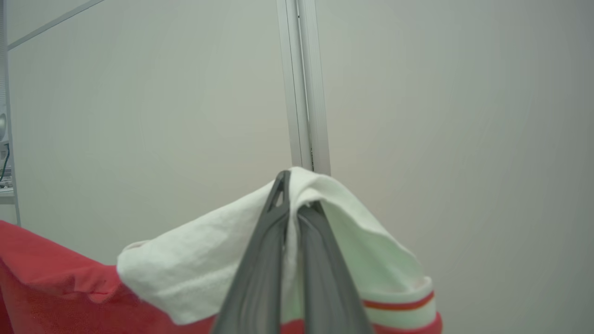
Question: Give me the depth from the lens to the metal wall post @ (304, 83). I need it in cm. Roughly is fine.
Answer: ~45 cm.

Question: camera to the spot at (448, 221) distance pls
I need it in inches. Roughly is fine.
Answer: ~15 in.

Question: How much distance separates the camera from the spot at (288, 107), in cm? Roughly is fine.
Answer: ~46 cm.

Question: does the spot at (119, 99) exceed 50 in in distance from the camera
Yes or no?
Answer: No.

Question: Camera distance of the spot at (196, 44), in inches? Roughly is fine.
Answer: ~20 in.

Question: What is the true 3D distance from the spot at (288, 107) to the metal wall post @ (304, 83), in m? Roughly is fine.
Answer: ~0.06 m.

